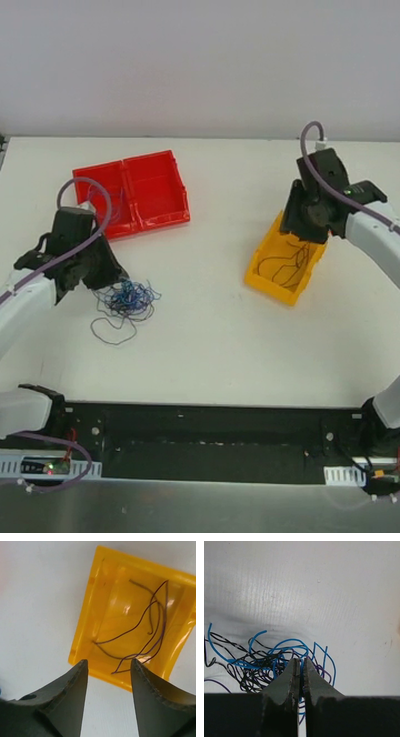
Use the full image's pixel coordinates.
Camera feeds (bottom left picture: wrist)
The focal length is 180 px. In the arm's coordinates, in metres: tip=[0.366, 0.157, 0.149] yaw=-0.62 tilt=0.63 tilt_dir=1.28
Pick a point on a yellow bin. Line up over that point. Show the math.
Yellow bin: at (100, 623)
Going straight down, the gripper lands at: (127, 626)
Offset right in the image ≈ -0.040 m
Offset up in the image ≈ 0.006 m
Image right, in the arm's axes = (cos(yaw), sin(yaw)) = (cos(-0.62), sin(-0.62)) = (0.814, -0.581)
Image up, in the arm's axes = (-sin(yaw), cos(yaw)) = (0.581, 0.814)
Move = offset right · image right + offset up · image up = -0.040 · (0.814, -0.581) + 0.006 · (0.581, 0.814) = (-0.029, 0.028) m
Target = tip + move = (0.366, 0.157) + (-0.029, 0.028) = (0.337, 0.185) m
Distance to move = √((-0.029)² + 0.028²) = 0.040 m
Already lined up (within 0.02 m)? 0.040 ≥ 0.02, so no
